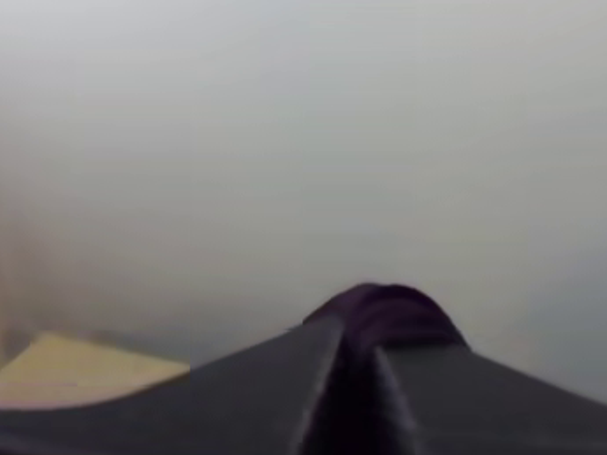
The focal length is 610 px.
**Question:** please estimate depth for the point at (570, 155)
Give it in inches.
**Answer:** ~20.8 inches.

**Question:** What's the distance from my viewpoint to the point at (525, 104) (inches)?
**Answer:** ~20.8 inches.

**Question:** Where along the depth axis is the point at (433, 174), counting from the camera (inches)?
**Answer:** ~24.0 inches.

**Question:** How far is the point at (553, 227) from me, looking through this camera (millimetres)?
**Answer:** ~572 millimetres.

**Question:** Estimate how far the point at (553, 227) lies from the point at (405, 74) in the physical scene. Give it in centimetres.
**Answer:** ~21.4 centimetres.

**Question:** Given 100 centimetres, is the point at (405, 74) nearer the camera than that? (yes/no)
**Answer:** Yes.

